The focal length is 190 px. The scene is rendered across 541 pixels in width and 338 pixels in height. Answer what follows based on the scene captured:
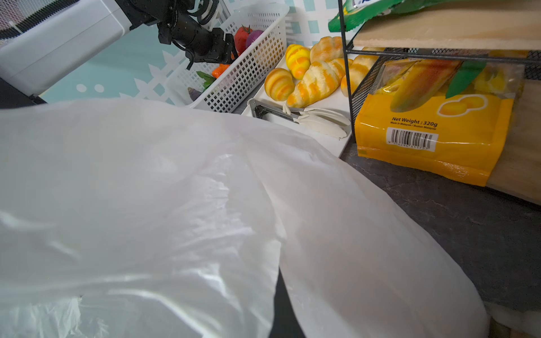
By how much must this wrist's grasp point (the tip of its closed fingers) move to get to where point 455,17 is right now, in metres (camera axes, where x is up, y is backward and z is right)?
(0.153, -0.050, 0.146)

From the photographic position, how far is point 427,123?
20.4 cm

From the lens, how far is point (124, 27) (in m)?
0.318

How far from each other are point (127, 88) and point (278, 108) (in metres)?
0.483

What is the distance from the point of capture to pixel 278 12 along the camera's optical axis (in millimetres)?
485

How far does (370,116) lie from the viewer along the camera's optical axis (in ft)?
0.799

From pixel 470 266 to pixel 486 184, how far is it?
0.080 m

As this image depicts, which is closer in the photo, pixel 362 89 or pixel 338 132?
pixel 362 89

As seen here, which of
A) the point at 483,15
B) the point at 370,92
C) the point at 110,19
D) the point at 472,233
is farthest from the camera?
the point at 110,19

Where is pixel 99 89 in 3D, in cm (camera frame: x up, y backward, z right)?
(19.3, -53.9, -47.4)

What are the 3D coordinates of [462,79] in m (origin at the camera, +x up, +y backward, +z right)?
(0.082, -0.201, 0.210)

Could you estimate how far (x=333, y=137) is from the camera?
1.096 ft

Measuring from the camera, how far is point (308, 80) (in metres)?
0.381

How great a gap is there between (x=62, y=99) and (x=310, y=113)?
63.9cm

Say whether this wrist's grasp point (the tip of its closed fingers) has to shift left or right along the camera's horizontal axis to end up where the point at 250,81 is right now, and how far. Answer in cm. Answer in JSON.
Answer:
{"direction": "left", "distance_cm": 4.0}

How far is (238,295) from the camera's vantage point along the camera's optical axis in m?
0.073

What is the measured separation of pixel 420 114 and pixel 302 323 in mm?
234

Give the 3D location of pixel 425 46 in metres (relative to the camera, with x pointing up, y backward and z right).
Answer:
(0.088, -0.153, 0.129)

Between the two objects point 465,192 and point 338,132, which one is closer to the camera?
point 465,192

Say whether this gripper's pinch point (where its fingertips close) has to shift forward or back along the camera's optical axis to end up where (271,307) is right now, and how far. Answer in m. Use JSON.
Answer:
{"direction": "back", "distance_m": 0.031}

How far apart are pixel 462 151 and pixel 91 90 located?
781 millimetres

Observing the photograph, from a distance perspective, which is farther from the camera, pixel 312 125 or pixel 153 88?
pixel 153 88

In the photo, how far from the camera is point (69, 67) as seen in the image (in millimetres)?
294

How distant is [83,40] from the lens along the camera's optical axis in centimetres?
29.3

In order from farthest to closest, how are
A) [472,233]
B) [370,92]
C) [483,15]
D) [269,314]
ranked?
[370,92]
[472,233]
[483,15]
[269,314]

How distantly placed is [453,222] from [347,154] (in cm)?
14.6

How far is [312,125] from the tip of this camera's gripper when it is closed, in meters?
0.299
